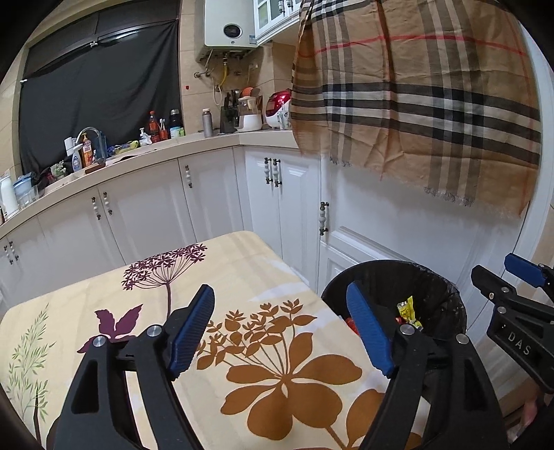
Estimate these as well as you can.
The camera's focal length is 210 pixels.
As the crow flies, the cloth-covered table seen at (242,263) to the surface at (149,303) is 157 mm.
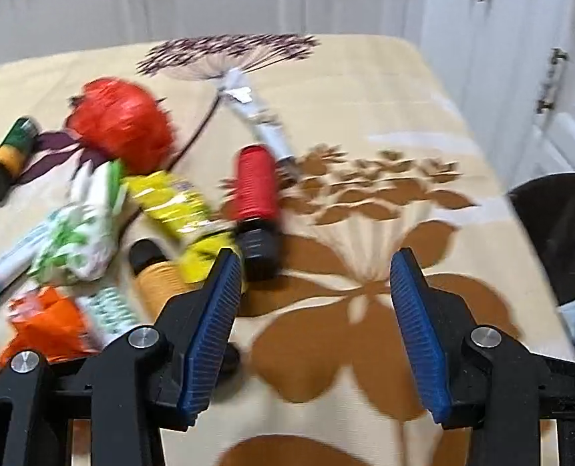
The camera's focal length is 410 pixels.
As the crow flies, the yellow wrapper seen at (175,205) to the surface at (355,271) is 90 mm.
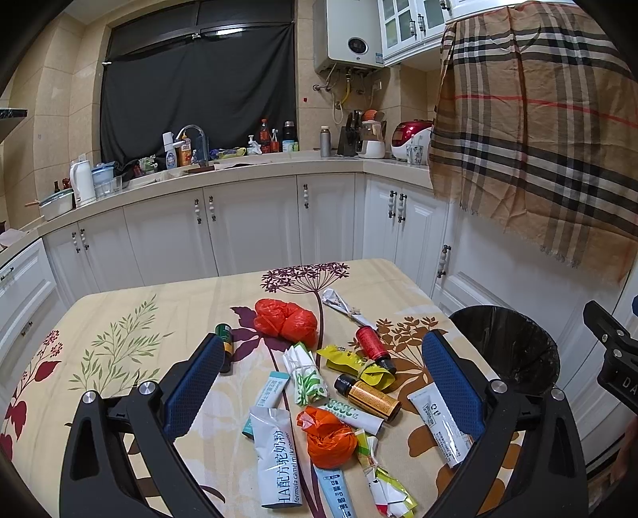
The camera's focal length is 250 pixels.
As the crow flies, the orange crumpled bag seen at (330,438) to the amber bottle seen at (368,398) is 60 mm.
